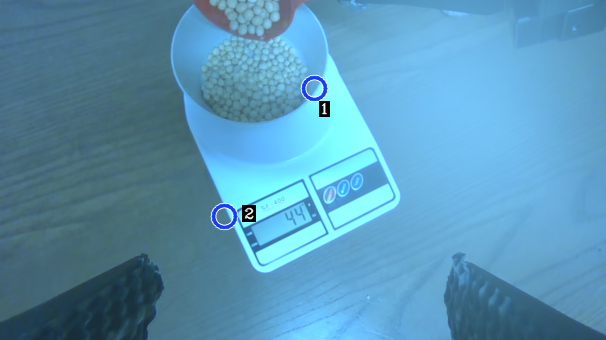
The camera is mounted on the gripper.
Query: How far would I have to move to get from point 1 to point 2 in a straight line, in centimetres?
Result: They're about 14.5cm apart.
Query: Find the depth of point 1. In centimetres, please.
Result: 25.7cm, roughly.
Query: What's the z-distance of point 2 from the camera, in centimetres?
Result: It's 29.2cm away.
